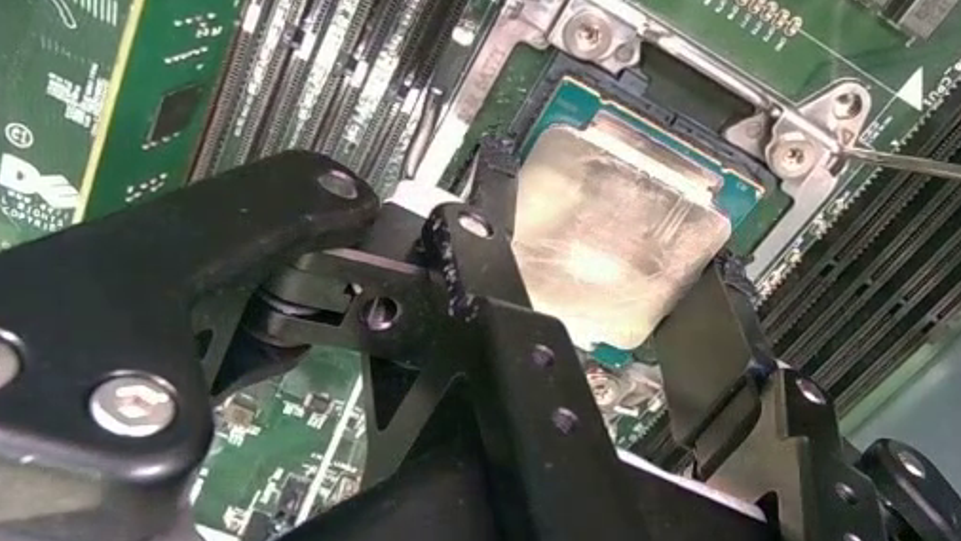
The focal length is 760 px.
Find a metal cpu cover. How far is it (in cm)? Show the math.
Position in the image: (618, 228)
Edges: (526, 158), (685, 291)
Apparent span = √((685 − 526)² + (291 − 158)²) = 207 px
True span ≈ 4.2 cm
Depth = focal length × true span / apparent span = 760 × 4.2 / 207 = 15.4 cm
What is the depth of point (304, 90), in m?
0.142
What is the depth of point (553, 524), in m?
0.066
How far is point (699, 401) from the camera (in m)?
0.133
